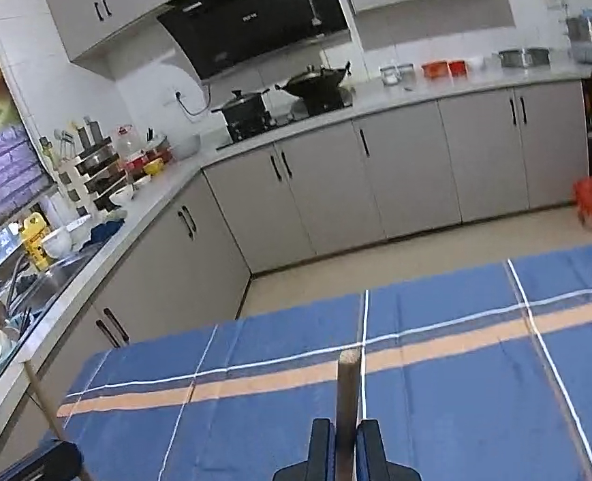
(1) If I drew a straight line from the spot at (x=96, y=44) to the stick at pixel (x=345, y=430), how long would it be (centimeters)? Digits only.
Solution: 256.0
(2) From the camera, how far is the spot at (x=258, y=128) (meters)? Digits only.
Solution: 2.247
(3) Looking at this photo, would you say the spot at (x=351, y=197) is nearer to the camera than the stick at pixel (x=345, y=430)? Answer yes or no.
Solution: no
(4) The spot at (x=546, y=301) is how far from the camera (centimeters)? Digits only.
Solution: 39.4
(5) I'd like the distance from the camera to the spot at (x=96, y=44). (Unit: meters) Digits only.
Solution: 2.032
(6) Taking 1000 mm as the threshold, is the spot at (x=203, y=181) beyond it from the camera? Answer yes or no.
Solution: yes
